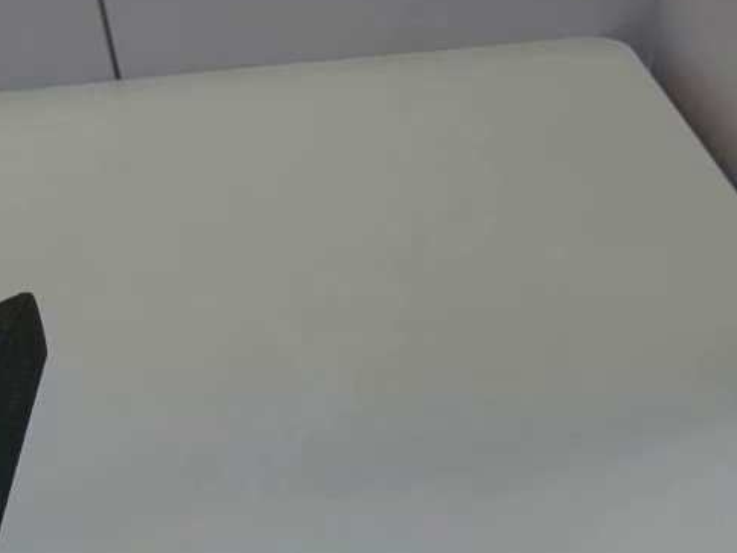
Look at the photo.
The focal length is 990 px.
<question>Tell me the distance between point (x=561, y=54) and point (x=340, y=101).
(A) 16 cm
(B) 6 cm
(C) 10 cm</question>
<answer>A</answer>
<question>Work out how far point (x=157, y=209) is from point (x=93, y=387).
(A) 9 cm
(B) 16 cm</question>
<answer>B</answer>
<question>distance from camera to point (x=561, y=54)?
(A) 260 cm
(B) 36 cm
(C) 70 cm
(D) 135 cm</question>
<answer>C</answer>
<question>Tell me how far into the scene point (x=603, y=505) sits, measured from the camera.
(A) 8 cm
(B) 17 cm
(C) 4 cm
(D) 35 cm</question>
<answer>D</answer>
<question>What's the distance to point (x=340, y=101) from the camera position?
(A) 65 cm
(B) 14 cm
(C) 31 cm</question>
<answer>A</answer>
<question>Which sits further from the lens, point (x=523, y=186) or point (x=93, y=387)?
(A) point (x=93, y=387)
(B) point (x=523, y=186)</question>
<answer>B</answer>
<question>Depth reading at point (x=157, y=209)?
(A) 38 cm
(B) 119 cm
(C) 55 cm
(D) 81 cm</question>
<answer>C</answer>
<question>Tell me the distance from the viewpoint to point (x=669, y=465).
(A) 36 cm
(B) 148 cm
(C) 299 cm
(D) 73 cm</question>
<answer>A</answer>
